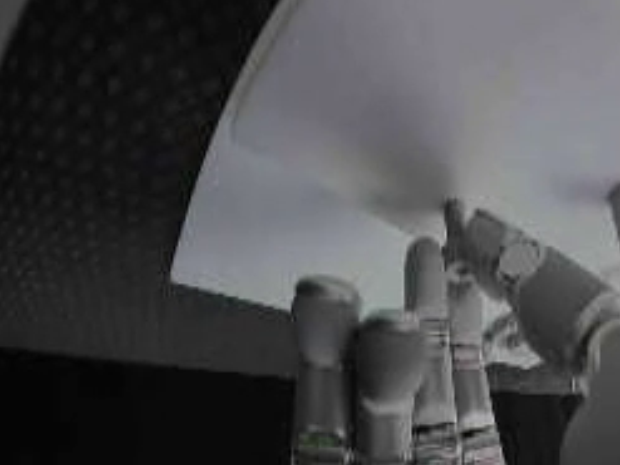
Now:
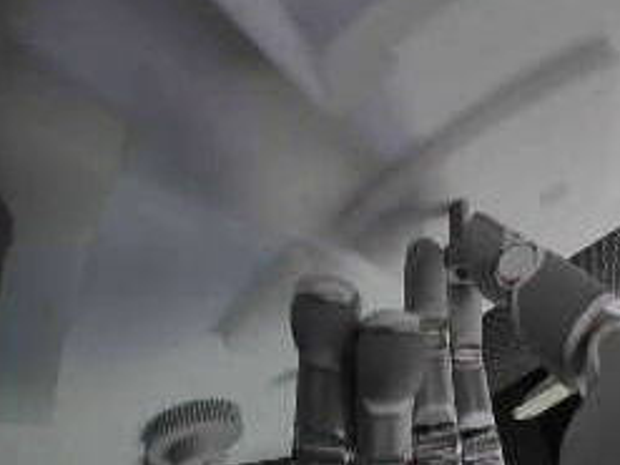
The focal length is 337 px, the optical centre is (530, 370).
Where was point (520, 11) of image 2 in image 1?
out of view
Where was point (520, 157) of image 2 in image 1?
out of view
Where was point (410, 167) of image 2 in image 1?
out of view
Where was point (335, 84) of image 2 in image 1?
out of view
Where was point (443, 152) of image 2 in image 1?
out of view
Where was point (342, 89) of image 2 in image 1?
out of view
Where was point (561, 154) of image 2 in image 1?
out of view
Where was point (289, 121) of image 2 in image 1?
out of view
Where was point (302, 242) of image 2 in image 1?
out of view
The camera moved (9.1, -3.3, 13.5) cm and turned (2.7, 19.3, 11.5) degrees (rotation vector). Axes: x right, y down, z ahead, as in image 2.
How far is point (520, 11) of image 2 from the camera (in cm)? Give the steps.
Same point in image 1: out of view, so can't triangulate
Depth by eye ≈ 7.2 cm
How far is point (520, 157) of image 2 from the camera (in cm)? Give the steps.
Same point in image 1: out of view, so can't triangulate
Depth by eye ≈ 12.3 cm
